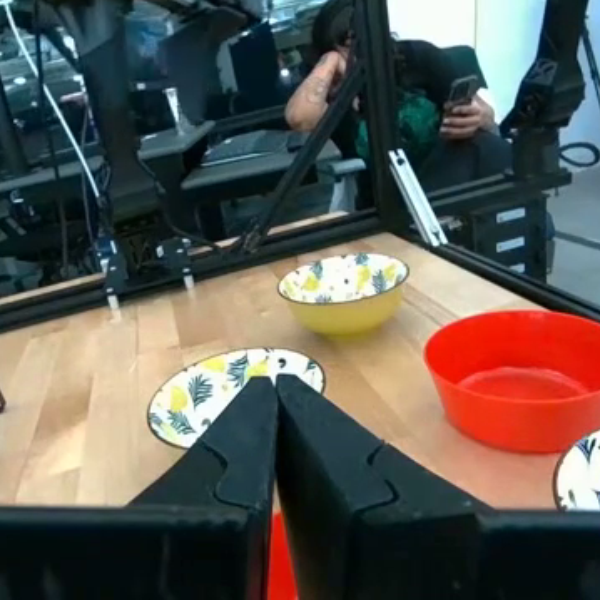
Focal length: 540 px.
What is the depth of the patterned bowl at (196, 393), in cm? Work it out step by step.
True size ~ 11.9 cm
Opposite edges: (149, 422), (306, 357)
Size in the image = sqrt((306 - 149)**2 + (422 - 357)**2) = 170 px
Distance from the camera = focal length * true size / size in the image = 540 * 11.9 / 170 = 37.8 cm
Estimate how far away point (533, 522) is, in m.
0.034
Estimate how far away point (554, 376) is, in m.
0.381
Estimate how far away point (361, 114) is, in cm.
75.8
